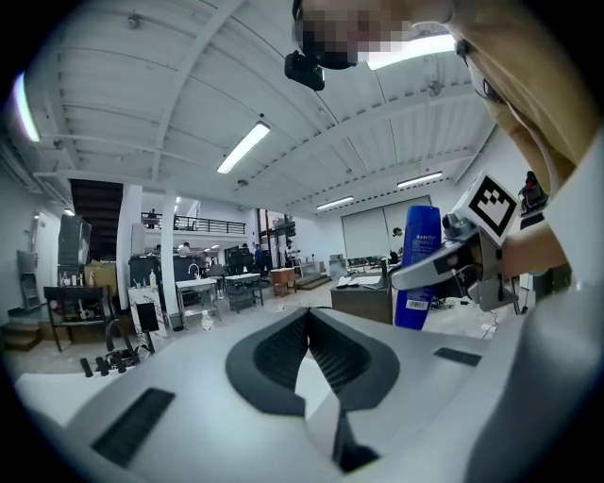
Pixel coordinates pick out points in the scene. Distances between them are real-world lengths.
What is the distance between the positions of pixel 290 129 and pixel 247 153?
0.792 m

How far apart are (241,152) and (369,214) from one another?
14.471 feet

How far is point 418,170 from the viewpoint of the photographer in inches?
112.66

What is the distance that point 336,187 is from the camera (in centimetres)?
387.8

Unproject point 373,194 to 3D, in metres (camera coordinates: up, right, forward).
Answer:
(1.594, 2.453, 4.633)

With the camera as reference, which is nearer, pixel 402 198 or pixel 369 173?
pixel 369 173

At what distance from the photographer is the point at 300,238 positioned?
5.503 meters

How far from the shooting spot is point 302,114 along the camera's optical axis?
155.7cm

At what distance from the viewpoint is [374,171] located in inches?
129.27

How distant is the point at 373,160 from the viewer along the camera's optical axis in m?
2.908

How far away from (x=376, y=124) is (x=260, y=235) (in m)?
4.415

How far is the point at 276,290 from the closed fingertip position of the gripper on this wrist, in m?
4.180

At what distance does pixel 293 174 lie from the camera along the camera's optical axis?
300.1 centimetres

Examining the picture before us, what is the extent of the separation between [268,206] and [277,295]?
2608 millimetres

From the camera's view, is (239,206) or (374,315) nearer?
(374,315)

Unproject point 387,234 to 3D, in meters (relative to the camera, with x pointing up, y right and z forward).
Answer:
(0.190, 2.879, 4.510)

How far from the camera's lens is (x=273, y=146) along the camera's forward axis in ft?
6.748

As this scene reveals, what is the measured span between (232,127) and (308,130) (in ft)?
3.569

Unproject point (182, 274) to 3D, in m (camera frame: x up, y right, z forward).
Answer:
(-0.713, -2.519, 2.425)

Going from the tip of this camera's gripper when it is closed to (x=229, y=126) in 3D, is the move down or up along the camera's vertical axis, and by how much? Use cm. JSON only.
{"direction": "up", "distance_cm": 155.6}

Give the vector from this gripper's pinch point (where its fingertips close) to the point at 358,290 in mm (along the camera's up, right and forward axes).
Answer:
(-352, 433, 970)

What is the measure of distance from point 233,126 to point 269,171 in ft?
3.407

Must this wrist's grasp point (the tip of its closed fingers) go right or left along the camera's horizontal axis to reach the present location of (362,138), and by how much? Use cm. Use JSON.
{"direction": "right", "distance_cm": 106.1}

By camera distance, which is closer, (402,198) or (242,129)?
(242,129)

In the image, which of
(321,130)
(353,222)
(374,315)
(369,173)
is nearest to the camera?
(374,315)

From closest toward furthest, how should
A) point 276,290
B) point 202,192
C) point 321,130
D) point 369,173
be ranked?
point 321,130, point 202,192, point 369,173, point 276,290

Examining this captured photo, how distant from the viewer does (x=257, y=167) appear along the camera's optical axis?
2.481 metres
